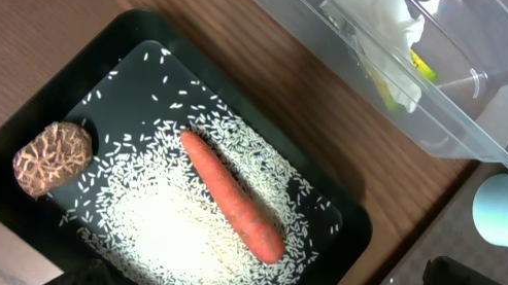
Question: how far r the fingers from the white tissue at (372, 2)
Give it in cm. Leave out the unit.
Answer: 27.0

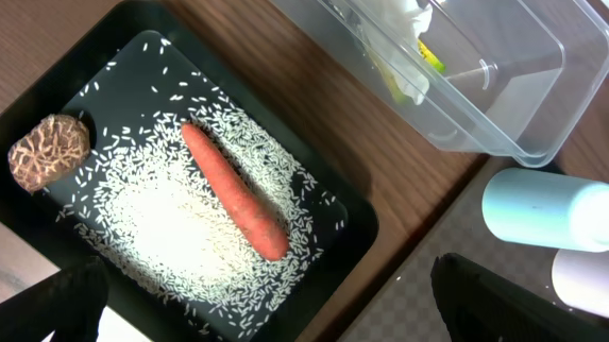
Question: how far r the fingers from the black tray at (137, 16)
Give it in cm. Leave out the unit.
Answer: 24.7

